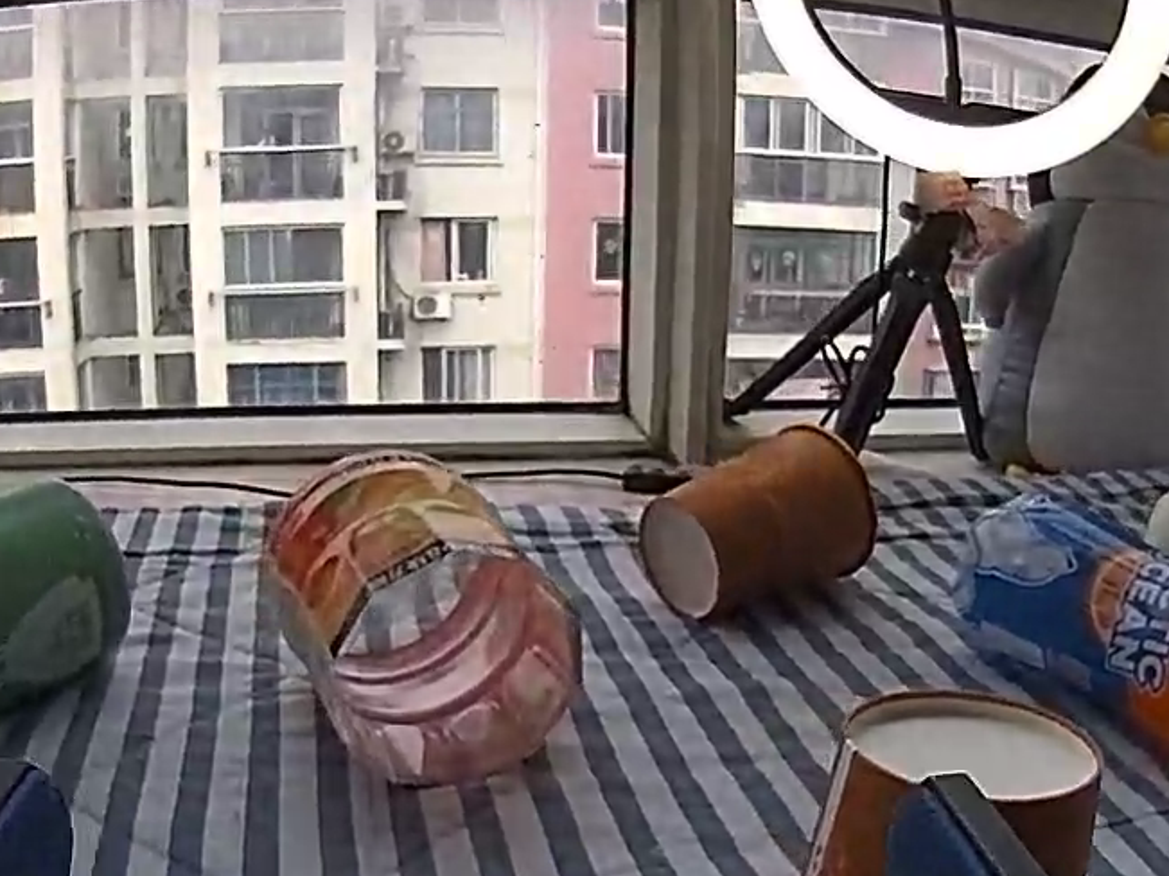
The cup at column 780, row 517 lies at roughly forty-five centimetres from the camera.
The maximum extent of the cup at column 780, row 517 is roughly eleven centimetres.
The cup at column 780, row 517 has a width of six centimetres.
